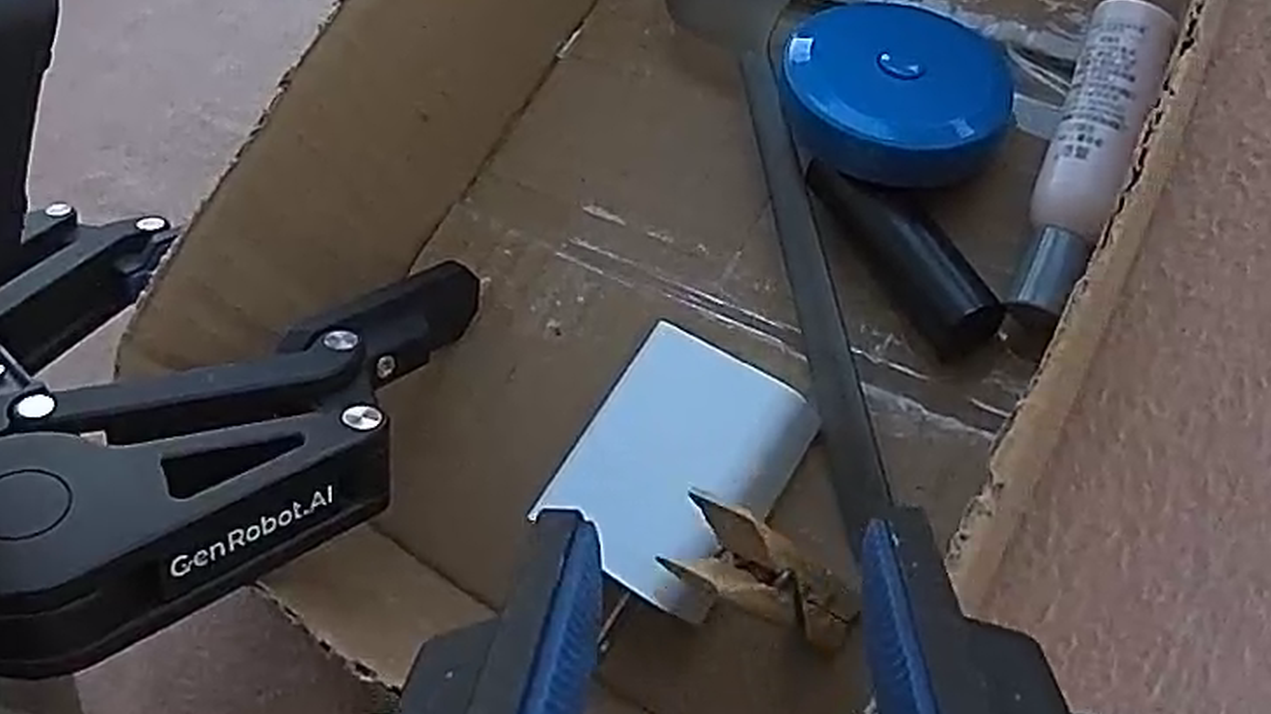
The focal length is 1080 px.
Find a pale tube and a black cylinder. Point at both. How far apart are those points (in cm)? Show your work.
Pale tube: pixel (1100, 117), depth ≈ 20.4 cm
Black cylinder: pixel (908, 257), depth ≈ 21.0 cm
Gap in the image plane ≈ 4.7 cm
Depth gap = 21.0 − 20.4 = 0.6 cm
Total distance = √(gap in the image plane² + depth gap²) = √(4.7² + 0.6²) = 4.7 cm
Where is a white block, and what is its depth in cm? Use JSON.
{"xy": [690, 466], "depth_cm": 19.1}
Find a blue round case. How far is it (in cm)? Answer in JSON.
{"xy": [900, 95], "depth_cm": 21.7}
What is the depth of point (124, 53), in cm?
36.2
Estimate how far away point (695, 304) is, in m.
0.237
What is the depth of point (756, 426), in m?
0.192
